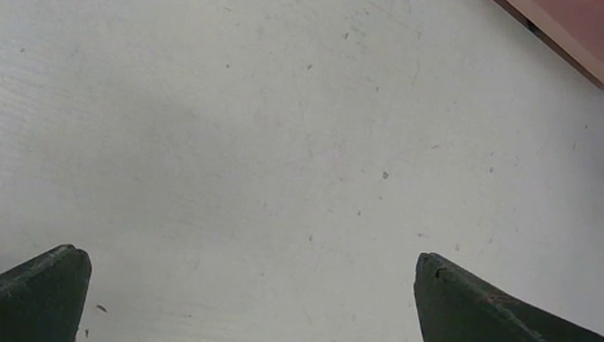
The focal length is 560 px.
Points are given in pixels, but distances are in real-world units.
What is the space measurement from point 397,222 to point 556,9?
0.21 m

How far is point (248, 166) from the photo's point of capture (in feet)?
0.92

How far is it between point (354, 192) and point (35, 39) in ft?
0.62

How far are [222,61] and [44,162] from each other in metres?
0.10

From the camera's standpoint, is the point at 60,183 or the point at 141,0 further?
the point at 141,0

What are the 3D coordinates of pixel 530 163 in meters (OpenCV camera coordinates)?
(0.184, -0.005, 0.465)

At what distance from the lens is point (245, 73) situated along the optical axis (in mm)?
276

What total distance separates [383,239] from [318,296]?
60mm

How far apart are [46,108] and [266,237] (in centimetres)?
12.5

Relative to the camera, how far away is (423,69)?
369mm

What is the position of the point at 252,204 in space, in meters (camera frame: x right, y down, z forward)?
(-0.025, 0.017, 0.281)

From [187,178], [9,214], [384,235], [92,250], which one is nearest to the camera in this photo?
[9,214]

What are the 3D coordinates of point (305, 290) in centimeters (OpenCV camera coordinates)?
(0.1, 6.6, 30.6)

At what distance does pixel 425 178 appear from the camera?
0.37 meters

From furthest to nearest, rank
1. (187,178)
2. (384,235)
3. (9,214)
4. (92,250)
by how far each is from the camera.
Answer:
1. (384,235)
2. (187,178)
3. (92,250)
4. (9,214)

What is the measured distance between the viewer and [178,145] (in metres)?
0.25

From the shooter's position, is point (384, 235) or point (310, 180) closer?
point (310, 180)

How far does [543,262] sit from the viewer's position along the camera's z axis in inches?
19.14

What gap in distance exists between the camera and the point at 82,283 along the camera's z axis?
0.469 ft

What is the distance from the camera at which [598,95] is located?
0.55 m

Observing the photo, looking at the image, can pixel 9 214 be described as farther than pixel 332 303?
No

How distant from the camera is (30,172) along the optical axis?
210 mm

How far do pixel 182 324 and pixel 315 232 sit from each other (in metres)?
0.09
